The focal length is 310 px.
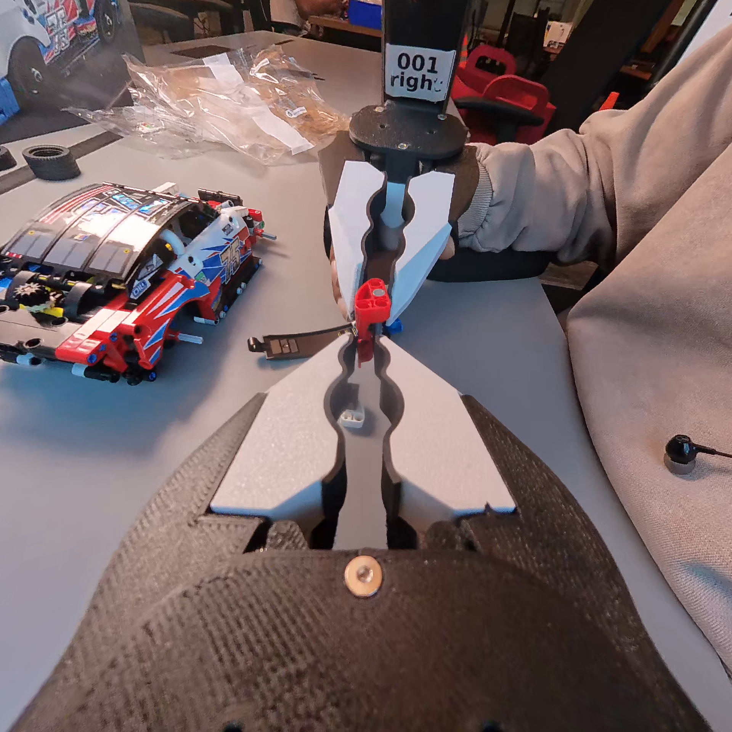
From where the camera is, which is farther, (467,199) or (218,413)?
(218,413)

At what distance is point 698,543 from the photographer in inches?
5.80

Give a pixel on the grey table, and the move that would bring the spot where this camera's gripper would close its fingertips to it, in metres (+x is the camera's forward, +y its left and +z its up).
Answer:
(119, 455), offset (0.018, 0.137, -0.064)

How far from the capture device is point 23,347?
153 millimetres

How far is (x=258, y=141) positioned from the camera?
454 millimetres

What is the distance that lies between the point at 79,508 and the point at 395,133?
268mm

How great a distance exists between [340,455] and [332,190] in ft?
0.50

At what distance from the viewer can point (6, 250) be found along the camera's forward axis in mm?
176

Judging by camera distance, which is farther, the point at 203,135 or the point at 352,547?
the point at 203,135

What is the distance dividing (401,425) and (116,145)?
60.7 centimetres

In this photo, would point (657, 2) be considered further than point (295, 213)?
Yes

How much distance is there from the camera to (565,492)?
68 millimetres

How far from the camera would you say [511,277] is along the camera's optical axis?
0.34 meters

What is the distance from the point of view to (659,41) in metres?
3.12

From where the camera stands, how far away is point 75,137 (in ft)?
1.42

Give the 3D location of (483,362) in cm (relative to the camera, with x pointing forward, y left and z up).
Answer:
(25.4, -9.7, 0.3)

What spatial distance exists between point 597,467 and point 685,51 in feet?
2.30

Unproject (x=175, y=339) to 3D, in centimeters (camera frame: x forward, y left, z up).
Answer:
(20.8, 12.9, 1.8)
